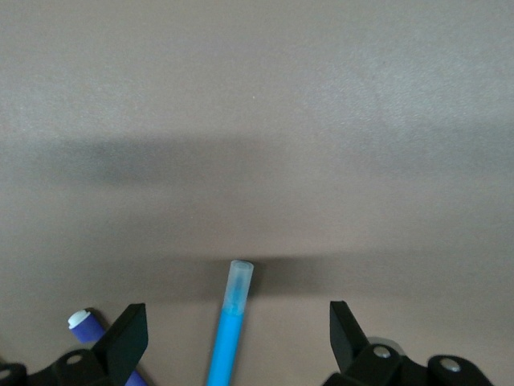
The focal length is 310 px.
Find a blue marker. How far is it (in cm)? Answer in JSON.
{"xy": [239, 273], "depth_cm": 20.7}
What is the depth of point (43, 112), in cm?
19.5
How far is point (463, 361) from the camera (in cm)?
9.5
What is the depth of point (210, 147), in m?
0.20
